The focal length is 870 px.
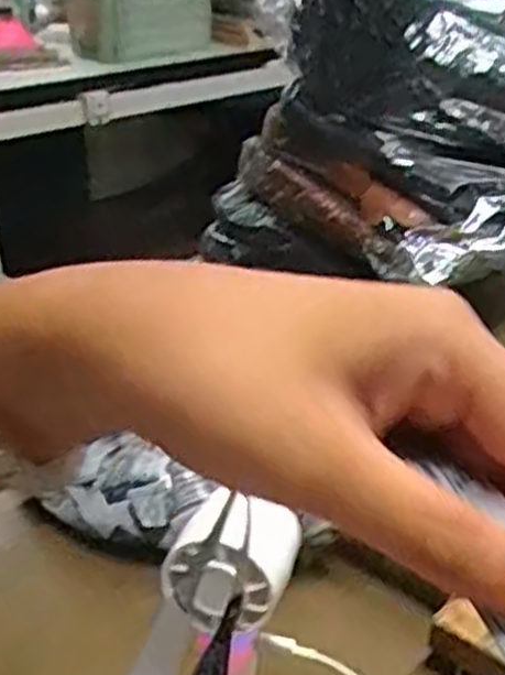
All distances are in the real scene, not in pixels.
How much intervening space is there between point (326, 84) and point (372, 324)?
0.66m

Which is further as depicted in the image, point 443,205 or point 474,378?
point 443,205

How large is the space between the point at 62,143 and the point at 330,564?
4.442 ft

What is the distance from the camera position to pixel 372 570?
0.55m

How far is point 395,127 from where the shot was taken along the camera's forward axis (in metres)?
0.75

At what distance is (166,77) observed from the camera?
175.1 cm

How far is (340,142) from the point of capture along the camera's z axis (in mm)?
814

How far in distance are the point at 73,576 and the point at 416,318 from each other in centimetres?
48.1

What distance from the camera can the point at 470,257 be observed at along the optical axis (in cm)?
72.0

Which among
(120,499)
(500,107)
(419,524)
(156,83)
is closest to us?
(419,524)

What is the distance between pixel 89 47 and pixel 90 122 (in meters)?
0.29

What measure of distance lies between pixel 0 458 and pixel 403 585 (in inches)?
15.10

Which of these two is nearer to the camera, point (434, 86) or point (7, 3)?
point (434, 86)

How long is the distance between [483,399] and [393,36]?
637 millimetres

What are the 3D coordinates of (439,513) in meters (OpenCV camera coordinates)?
(0.037, 0.035, 0.167)

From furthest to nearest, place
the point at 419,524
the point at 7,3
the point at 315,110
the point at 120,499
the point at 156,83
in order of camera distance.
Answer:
1. the point at 7,3
2. the point at 156,83
3. the point at 315,110
4. the point at 120,499
5. the point at 419,524

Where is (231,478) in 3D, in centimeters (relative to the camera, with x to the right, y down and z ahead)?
(-0.4, 3.0, 18.3)

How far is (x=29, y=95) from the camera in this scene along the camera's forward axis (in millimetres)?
1697

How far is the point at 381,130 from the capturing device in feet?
2.48

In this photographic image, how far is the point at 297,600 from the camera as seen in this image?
53.6 cm

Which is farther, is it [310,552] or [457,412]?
[310,552]

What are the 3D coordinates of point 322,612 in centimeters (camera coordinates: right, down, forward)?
(4.4, 17.2, 53.1)

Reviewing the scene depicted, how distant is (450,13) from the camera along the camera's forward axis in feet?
2.40
